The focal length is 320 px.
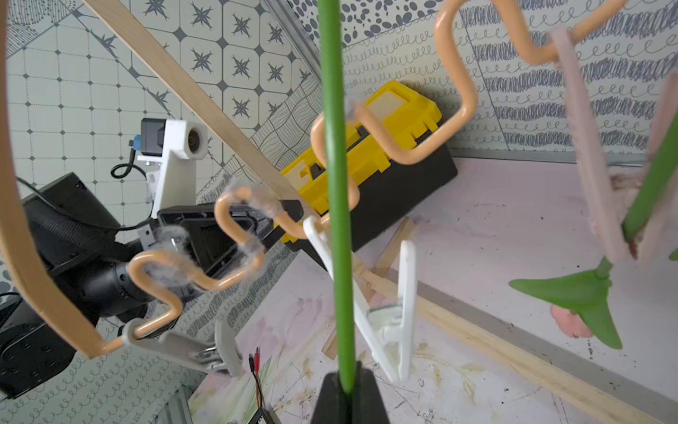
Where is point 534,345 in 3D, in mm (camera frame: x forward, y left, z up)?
(373, -230, -146)

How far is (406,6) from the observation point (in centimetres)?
52.0

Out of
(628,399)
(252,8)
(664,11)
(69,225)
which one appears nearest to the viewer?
(69,225)

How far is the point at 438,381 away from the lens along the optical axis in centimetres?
41.2

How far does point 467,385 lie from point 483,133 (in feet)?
1.403

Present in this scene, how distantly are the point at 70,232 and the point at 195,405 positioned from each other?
0.547 metres

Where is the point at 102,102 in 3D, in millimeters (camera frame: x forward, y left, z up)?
(565, 417, 180)

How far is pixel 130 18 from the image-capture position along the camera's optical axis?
0.308 m

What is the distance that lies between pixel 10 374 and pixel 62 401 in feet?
1.554

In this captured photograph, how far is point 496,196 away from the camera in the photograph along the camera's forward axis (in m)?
0.538

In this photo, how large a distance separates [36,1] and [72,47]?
6.8 cm

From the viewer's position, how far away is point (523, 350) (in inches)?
13.51

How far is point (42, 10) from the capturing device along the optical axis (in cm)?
50.2

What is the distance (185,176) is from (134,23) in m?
0.154

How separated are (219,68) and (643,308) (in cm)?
76.2

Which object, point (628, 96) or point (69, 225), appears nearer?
point (69, 225)

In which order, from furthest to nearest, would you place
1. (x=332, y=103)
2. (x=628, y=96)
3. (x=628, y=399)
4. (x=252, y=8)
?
(x=252, y=8), (x=628, y=96), (x=628, y=399), (x=332, y=103)

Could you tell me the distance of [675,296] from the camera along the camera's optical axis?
0.325 m

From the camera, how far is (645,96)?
39.4 cm

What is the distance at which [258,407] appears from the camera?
0.552 metres

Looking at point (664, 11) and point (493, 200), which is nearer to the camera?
point (664, 11)

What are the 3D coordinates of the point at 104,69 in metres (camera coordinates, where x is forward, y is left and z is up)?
(0.559, 0.409, 0.232)

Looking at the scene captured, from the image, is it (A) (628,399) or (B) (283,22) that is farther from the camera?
(B) (283,22)
